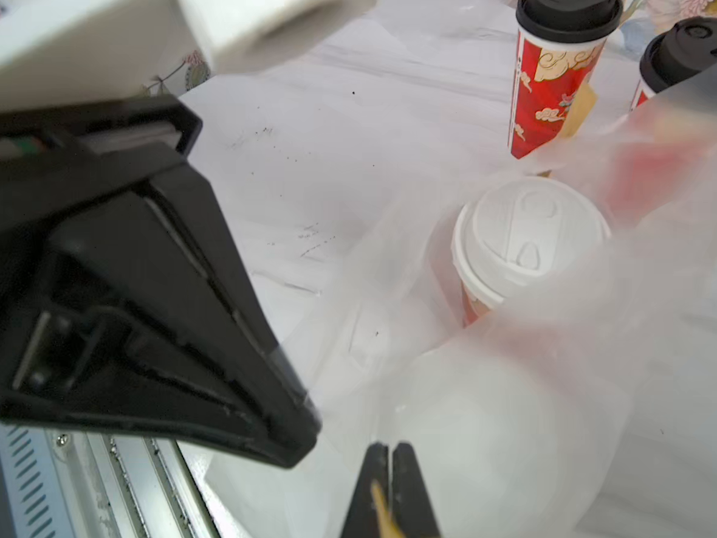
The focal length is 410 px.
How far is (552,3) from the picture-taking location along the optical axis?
321 millimetres

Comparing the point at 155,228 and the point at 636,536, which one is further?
the point at 636,536

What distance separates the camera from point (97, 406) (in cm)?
10.9

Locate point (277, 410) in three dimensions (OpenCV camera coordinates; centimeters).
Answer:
(-2.0, 3.2, 10.6)

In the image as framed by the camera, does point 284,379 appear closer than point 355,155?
Yes

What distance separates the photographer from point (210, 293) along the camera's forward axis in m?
0.099

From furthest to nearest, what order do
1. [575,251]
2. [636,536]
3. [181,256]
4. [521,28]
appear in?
[521,28] > [636,536] > [575,251] > [181,256]

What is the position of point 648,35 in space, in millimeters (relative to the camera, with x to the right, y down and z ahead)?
(420, -315, 538)

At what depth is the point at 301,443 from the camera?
0.113 meters

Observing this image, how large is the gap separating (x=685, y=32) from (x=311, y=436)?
1.228ft

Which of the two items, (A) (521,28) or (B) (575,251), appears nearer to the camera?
(B) (575,251)

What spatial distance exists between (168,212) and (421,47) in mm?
623

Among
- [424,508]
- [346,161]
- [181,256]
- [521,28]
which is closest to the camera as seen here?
[424,508]

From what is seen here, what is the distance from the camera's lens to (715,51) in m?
0.266

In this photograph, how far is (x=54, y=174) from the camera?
0.084 metres

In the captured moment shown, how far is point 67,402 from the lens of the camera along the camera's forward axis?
10.6cm

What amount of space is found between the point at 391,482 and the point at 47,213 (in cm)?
7.9

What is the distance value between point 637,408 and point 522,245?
0.220 metres

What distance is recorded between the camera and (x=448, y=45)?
61.0cm

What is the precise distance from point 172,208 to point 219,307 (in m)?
0.025

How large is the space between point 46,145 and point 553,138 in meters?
0.441

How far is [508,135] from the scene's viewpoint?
1.638 feet

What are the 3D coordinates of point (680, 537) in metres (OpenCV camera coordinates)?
(0.232, 0.179, 0.289)
